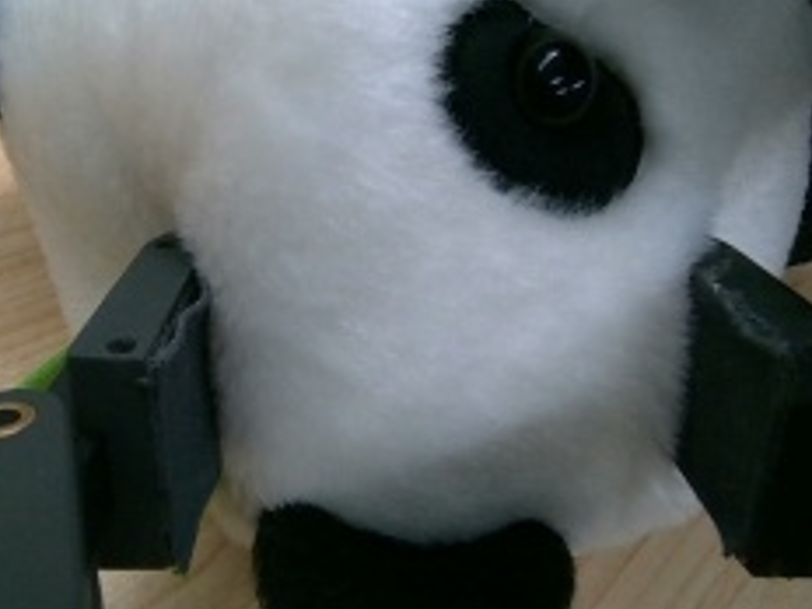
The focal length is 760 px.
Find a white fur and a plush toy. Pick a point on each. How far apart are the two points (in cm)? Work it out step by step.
White fur: pixel (453, 330), depth ≈ 9.0 cm
Plush toy: pixel (453, 75), depth ≈ 8.6 cm
Gap across the image ≈ 2.9 cm
Depth gap = 9.0 − 8.6 = 0.4 cm
Total distance = √(gap across the image² + depth gap²) = √(2.9² + 0.4²) = 2.9 cm
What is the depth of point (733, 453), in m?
0.077
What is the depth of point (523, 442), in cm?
9.3
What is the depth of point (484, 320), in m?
0.090
